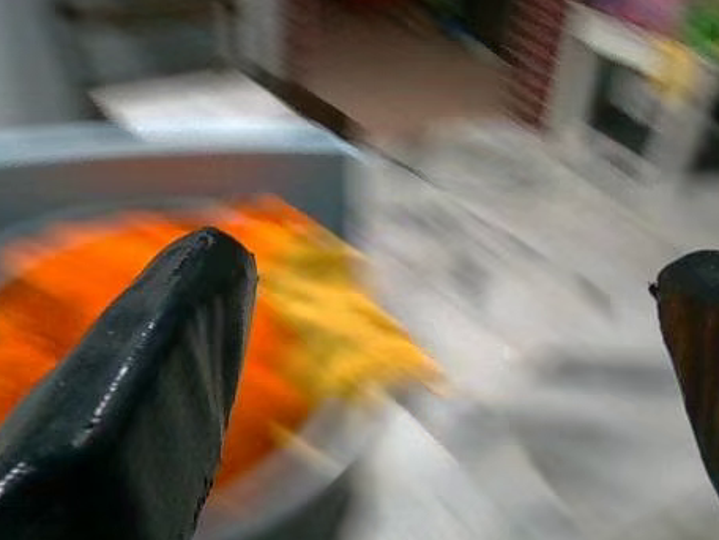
Prompt: Please tell me the depth of the spot at column 275, row 213 as seen from the camera. In metres, please. Round it.
Response: Estimated at 0.49 m.

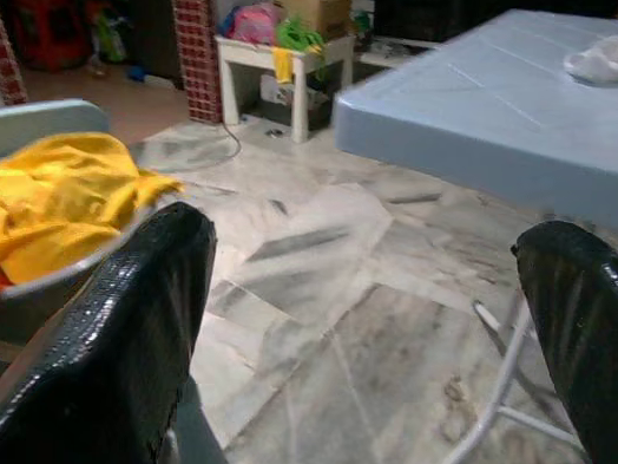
Prompt: Please tell me the depth of the spot at column 372, row 339 as seen from the camera. In metres, please. Round it.
Response: Estimated at 1.11 m.

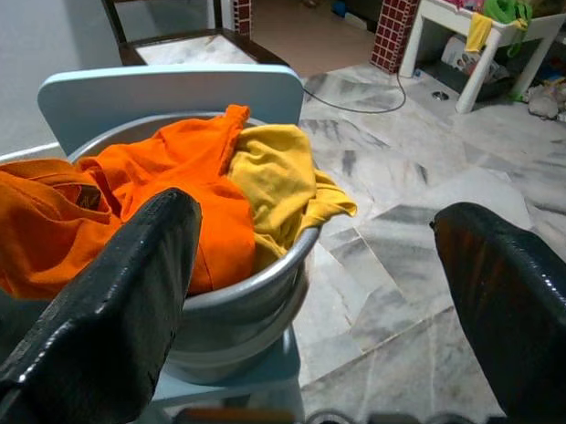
Prompt: Please tell me the depth of the spot at column 234, row 152 as seen from the camera. In metres, please. Round it.
Response: Estimated at 0.40 m.

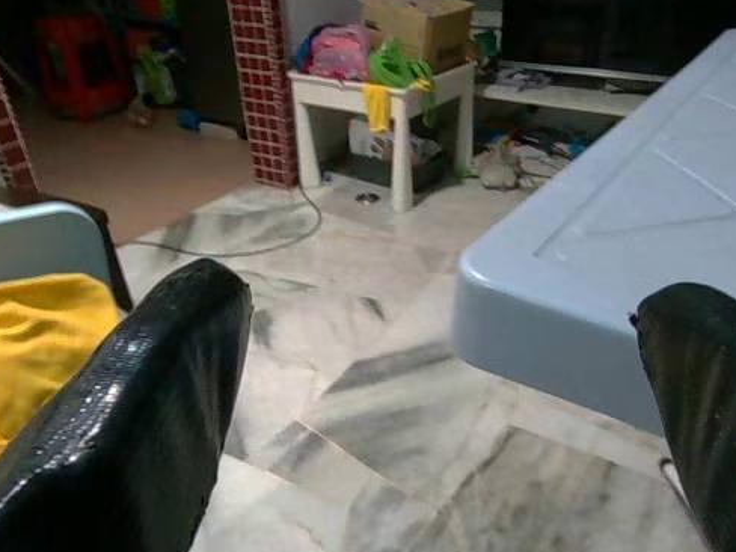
Prompt: Please tell me the depth of the spot at column 62, row 317 as seen from the camera. In metres, please. Round it.
Response: Estimated at 0.44 m.

